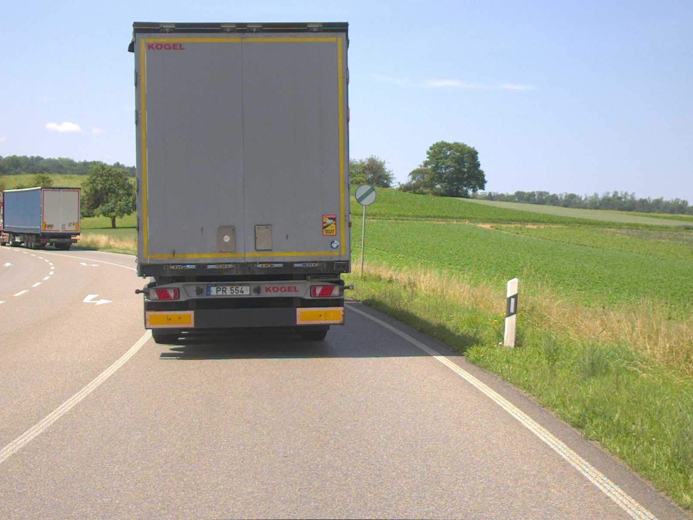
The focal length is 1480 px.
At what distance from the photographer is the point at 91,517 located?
7998 mm

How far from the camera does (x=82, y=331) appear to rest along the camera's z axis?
2286cm

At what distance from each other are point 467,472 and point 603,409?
2.60 m

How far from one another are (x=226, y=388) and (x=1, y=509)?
6.30 m

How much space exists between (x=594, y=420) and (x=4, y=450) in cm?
452

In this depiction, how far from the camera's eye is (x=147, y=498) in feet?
28.0

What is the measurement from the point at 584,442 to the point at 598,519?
9.24 ft

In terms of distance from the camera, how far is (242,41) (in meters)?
17.0

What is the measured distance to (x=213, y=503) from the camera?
8.41m

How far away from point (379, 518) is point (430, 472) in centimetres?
167

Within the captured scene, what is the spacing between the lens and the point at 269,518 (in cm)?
804

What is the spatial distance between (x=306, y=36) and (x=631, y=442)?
783cm

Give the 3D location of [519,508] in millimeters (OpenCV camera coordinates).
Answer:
(975, 1396, 8399)

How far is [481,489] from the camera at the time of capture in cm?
899

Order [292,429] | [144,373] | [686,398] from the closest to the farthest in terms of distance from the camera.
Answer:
[292,429]
[686,398]
[144,373]

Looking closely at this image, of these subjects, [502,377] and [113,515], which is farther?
[502,377]

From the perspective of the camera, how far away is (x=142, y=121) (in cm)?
1689

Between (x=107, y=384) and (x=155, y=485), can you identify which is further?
(x=107, y=384)

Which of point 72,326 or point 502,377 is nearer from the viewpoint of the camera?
point 502,377

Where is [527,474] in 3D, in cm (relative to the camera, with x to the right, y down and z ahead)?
(116, 137, 954)

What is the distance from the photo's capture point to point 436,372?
16.1 meters

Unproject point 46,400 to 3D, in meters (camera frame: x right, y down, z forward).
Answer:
(-2.74, 1.27, 13.54)

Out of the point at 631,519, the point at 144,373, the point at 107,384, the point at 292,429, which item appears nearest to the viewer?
the point at 631,519
